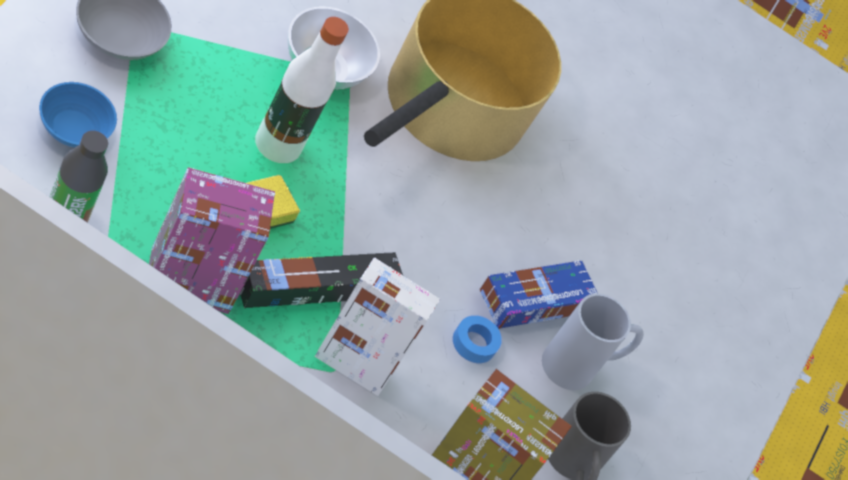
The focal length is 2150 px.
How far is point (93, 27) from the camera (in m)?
2.67
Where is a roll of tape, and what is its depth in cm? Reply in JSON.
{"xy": [481, 329], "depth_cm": 261.0}
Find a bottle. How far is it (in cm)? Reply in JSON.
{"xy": [82, 175], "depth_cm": 239.6}
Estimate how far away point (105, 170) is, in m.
2.41
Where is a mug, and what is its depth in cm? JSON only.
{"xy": [589, 341], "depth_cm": 254.0}
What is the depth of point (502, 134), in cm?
273.6
